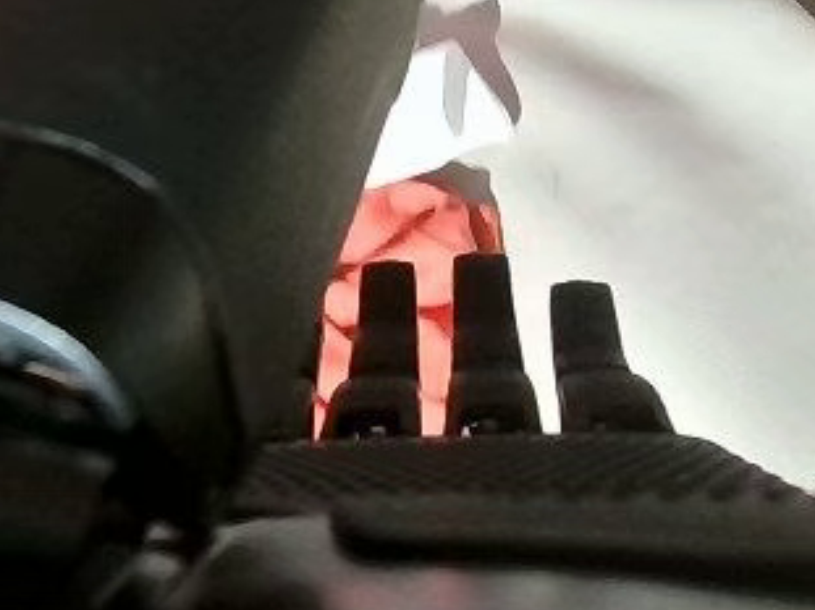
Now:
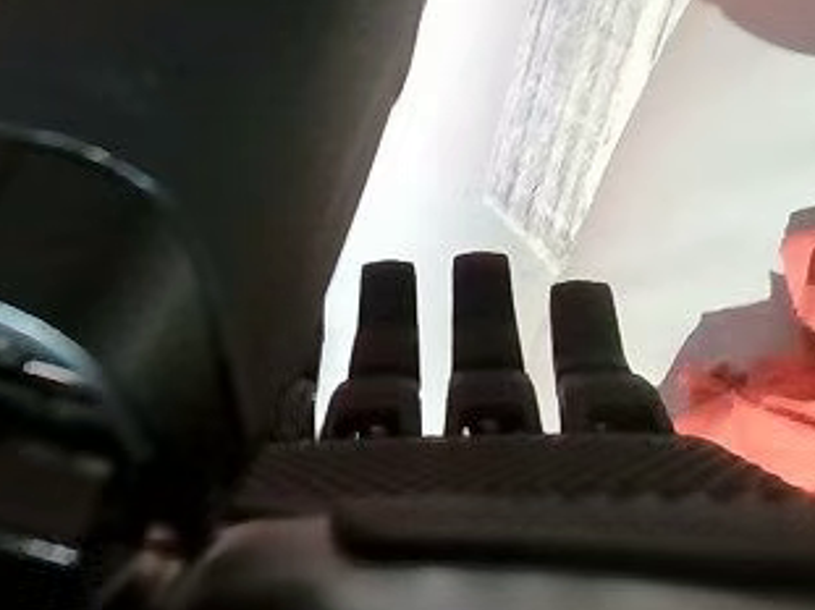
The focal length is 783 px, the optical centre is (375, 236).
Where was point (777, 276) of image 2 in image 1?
hidden
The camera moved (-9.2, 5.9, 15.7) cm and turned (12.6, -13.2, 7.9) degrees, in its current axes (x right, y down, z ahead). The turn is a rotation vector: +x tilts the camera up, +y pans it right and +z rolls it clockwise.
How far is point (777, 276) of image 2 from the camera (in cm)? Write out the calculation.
Match in image 1: hidden, so can't triangulate
Depth by eye ≈ 37.3 cm
